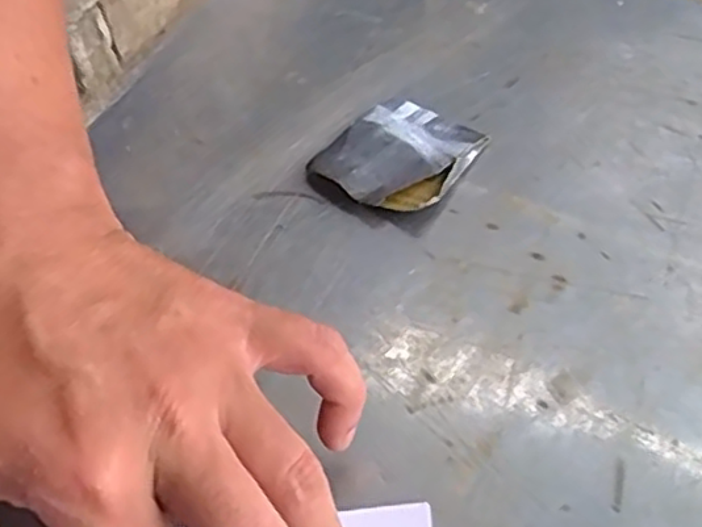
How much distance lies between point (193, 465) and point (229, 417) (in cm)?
1.7

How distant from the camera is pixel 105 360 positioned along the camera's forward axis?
216 mm

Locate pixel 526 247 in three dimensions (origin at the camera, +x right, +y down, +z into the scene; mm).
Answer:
(75, -7, 331)

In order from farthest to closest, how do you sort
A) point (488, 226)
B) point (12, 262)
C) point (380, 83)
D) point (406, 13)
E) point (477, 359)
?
point (406, 13), point (380, 83), point (488, 226), point (477, 359), point (12, 262)

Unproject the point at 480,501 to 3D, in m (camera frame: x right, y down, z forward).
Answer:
(0.044, 0.079, 0.267)

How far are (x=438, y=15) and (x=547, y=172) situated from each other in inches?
5.27

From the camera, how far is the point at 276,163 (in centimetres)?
37.5

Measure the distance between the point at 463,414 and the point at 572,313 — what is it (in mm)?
62

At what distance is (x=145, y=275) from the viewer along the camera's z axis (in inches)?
9.51

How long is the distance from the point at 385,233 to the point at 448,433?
97mm

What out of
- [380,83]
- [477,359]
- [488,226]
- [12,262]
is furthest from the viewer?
[380,83]

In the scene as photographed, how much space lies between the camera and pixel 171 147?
0.381m

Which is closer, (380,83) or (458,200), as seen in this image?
(458,200)

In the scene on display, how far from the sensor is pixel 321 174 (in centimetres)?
35.5

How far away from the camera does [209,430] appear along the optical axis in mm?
217

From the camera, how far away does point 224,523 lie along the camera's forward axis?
20.6 cm

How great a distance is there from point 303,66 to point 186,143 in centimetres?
7.8

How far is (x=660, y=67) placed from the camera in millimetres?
407

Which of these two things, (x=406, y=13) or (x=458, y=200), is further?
(x=406, y=13)

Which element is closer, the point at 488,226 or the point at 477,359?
the point at 477,359

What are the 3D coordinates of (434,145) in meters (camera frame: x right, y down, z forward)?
(0.039, -0.056, 0.367)

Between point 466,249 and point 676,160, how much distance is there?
0.383ft

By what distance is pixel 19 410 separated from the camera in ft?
0.682
